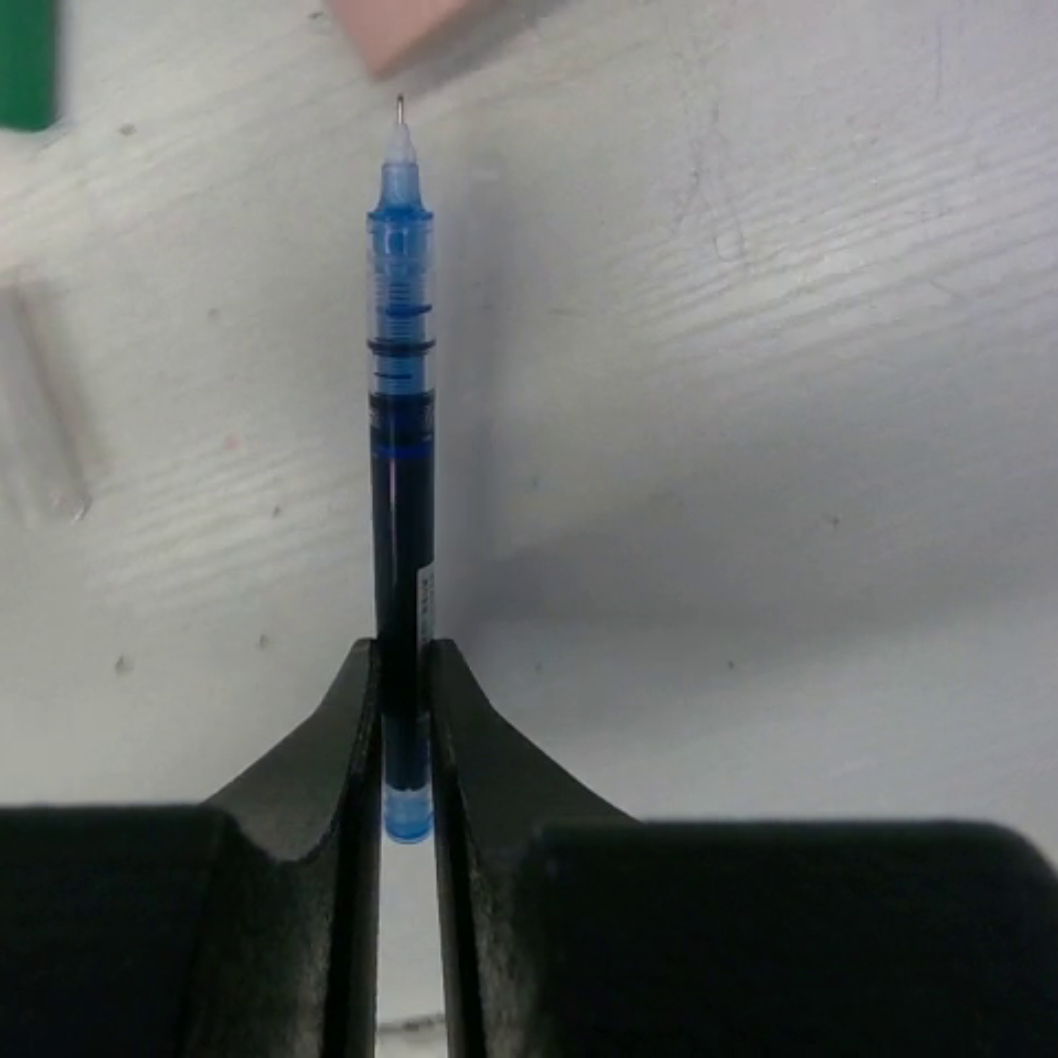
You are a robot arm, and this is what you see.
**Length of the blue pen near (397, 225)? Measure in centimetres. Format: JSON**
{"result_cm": 12.5}

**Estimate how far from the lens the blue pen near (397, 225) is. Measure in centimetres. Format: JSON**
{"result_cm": 11.2}

